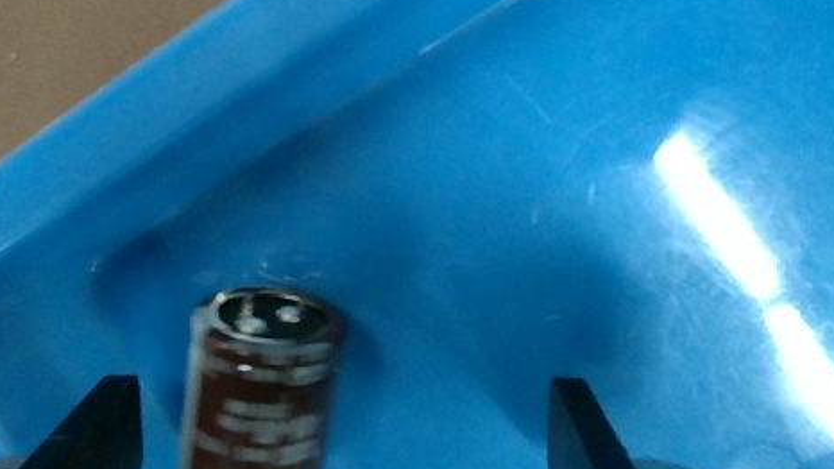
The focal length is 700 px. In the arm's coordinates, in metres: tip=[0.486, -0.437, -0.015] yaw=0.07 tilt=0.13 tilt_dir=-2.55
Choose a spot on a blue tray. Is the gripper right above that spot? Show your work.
Blue tray: pixel (652, 18)
Going straight down, the gripper lands at: (345, 415)
Error right in the image ≈ 0.065 m
Error up in the image ≈ 0.091 m
Image right, in the arm's axes = (cos(yaw), sin(yaw)) = (cos(0.07), sin(0.07)) = (0.998, 0.070)
Image up, in the arm's axes = (-sin(yaw), cos(yaw)) = (-0.070, 0.998)
Move = error right · image right + error up · image up = 0.065 · (0.998, 0.070) + 0.091 · (-0.070, 0.998) = (0.058, 0.095) m
Goal = tip + move = (0.486, -0.437) + (0.058, 0.095) = (0.544, -0.342) m
Length of the move = √(0.058² + 0.095²) = 0.111 m
Lined up (within 0.02 m)? 0.111 ≥ 0.02, so no
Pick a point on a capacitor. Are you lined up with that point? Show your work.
Capacitor: pixel (262, 423)
Going straight down, the gripper lands at: (345, 415)
Error right in the image ≈ -0.008 m
Error up in the image ≈ 0.020 m
Image right, in the arm's axes = (cos(yaw), sin(yaw)) = (cos(0.07), sin(0.07)) = (0.998, 0.070)
Image up, in the arm's axes = (-sin(yaw), cos(yaw)) = (-0.070, 0.998)
Move = error right · image right + error up · image up = -0.008 · (0.998, 0.070) + 0.020 · (-0.070, 0.998) = (-0.009, 0.019) m
Goal = tip + move = (0.486, -0.437) + (-0.009, 0.019) = (0.477, -0.418) m
Length of the move = √((-0.009)² + 0.019²) = 0.021 m
Lined up (within 0.02 m)? 0.021 ≥ 0.02, so no
